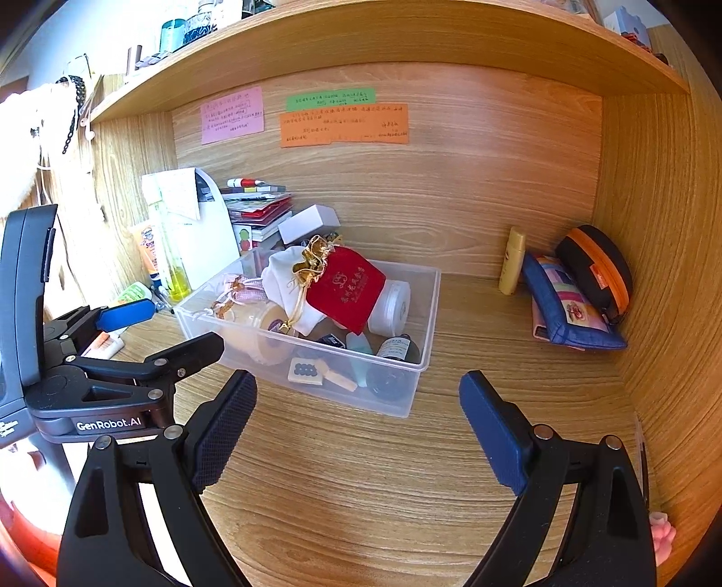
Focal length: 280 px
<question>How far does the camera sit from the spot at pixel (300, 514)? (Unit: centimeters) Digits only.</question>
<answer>15.6</answer>
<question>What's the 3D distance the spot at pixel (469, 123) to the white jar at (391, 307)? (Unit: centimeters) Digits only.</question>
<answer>29.2</answer>
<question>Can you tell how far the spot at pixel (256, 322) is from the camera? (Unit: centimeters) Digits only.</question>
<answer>24.6</answer>
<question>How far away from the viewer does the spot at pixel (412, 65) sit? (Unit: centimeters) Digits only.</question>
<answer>28.5</answer>
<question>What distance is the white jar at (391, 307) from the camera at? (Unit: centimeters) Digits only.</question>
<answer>27.6</answer>
